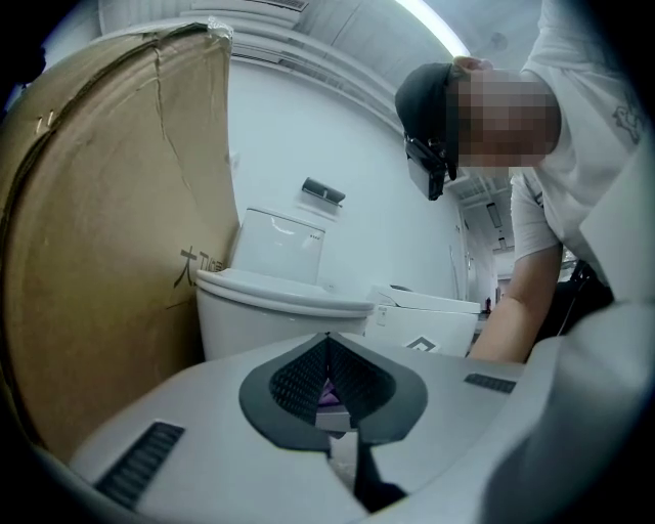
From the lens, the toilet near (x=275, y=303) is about 148 millimeters away.
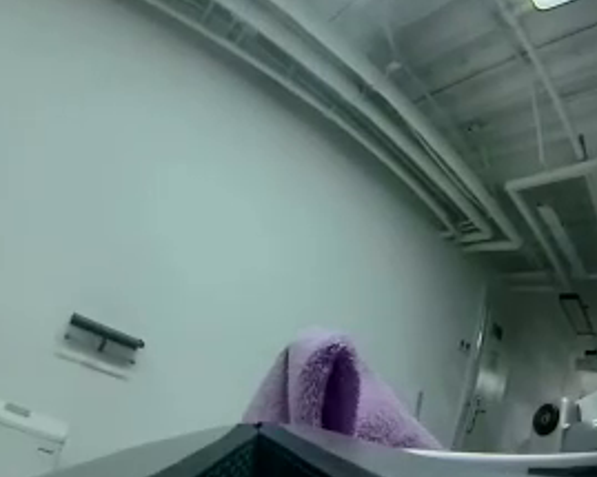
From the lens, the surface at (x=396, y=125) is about 1823 millimeters away.
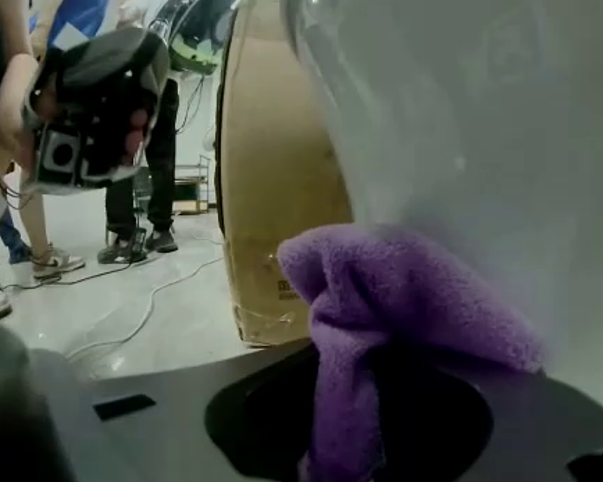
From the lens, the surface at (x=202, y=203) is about 3017 millimeters away.
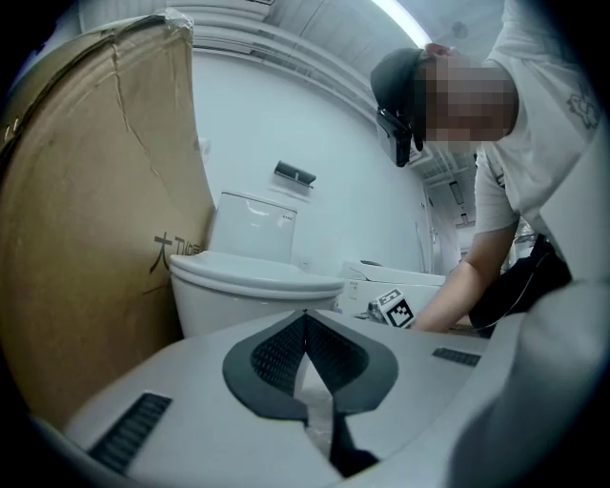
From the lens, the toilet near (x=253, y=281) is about 137 millimeters away.
